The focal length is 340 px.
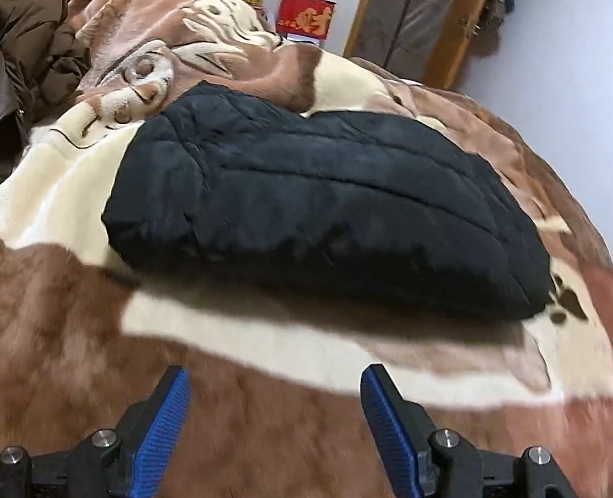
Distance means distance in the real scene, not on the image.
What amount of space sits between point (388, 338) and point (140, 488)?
29.7 centimetres

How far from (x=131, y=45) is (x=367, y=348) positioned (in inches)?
25.96

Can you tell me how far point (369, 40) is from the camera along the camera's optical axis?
2602 mm

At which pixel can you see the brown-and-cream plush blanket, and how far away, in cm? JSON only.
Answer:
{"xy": [4, 344], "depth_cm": 19.5}

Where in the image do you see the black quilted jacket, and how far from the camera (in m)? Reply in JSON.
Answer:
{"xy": [321, 211], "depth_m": 0.279}

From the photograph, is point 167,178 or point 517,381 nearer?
point 167,178

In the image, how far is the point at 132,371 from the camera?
22.0cm

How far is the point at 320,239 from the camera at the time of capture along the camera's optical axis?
0.273 m

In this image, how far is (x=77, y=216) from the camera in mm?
309

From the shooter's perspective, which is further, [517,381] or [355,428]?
[517,381]

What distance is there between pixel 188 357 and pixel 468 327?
0.309 m

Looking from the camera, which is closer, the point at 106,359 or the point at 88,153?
the point at 106,359

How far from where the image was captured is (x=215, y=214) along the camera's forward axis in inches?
10.56

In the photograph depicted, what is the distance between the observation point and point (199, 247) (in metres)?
0.262

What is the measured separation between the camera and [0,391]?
15.6 centimetres

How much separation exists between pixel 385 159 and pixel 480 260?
0.136 m

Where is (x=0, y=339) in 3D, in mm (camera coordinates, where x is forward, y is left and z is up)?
(196, 265, -72)

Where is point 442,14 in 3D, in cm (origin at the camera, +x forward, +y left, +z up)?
(237.0, -128.8, 217.1)

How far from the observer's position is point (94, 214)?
0.326m
